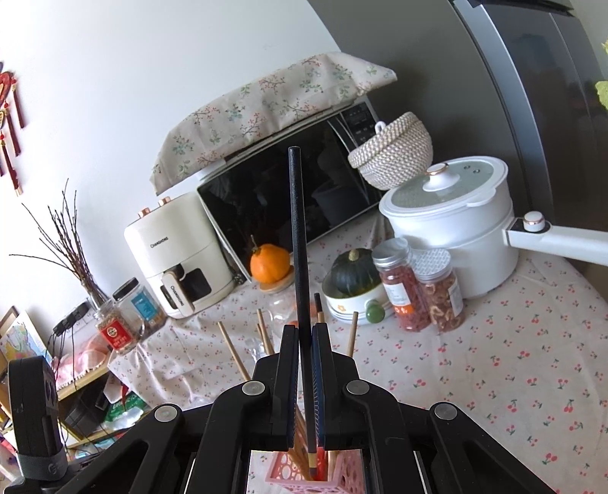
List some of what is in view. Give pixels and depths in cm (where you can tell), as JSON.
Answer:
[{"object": "squash bowl", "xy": [353, 293], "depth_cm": 49.6}, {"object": "pink holder", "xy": [274, 479], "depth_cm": 20.5}, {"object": "black chopstick", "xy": [298, 243]}, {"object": "white pot", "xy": [452, 236], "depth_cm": 36.1}, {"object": "wooden sticks", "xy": [233, 353]}, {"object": "orange", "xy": [269, 262], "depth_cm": 52.5}]

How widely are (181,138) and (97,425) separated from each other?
1.037 m

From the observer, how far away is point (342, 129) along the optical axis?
60.6 cm

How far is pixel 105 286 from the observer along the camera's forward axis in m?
0.858

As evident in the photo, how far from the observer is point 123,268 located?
0.867m

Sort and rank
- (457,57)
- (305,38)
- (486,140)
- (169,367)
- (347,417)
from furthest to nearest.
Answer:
(305,38) > (169,367) > (486,140) > (457,57) > (347,417)

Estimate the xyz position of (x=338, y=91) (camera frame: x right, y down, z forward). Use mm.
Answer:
(76, -373, 558)

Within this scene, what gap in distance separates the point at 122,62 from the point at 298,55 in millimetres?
661

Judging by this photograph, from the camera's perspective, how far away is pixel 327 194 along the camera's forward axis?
662 millimetres

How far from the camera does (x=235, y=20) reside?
73.3 centimetres

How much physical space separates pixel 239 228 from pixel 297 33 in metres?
0.786

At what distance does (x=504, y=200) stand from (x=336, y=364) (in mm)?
403

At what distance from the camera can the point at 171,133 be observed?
514 mm

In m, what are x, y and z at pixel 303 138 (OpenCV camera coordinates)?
(-0.004, -0.267, 0.603)

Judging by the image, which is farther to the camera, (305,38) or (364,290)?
(305,38)

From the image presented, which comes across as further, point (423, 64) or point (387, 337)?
point (423, 64)

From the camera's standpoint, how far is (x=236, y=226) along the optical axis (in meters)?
0.620

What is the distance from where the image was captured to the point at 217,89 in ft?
2.642
